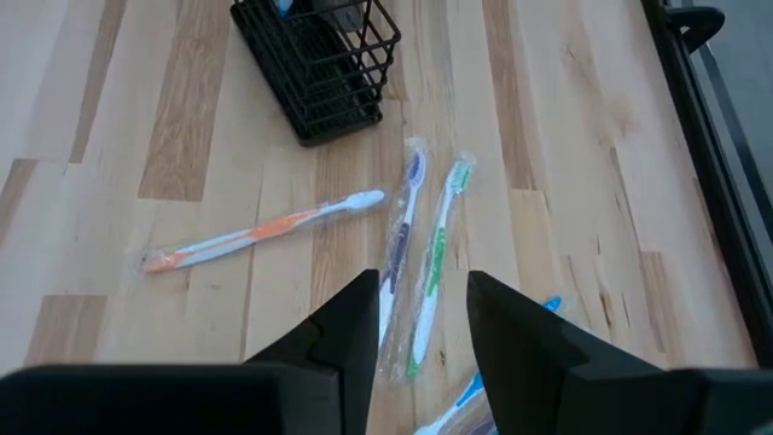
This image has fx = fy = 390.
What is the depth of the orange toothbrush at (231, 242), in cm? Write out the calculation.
Physical size ≈ 18.7 cm
Edge pixels: (144, 270), (385, 194)
Size in the image = √((385 − 144)² + (270 − 194)²) = 253 px
Distance = focal length × physical size / size in the image = 390 × 18.7 / 253 = 28.8 cm
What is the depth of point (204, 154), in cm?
31.9
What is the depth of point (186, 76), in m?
0.339
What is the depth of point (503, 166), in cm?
37.3
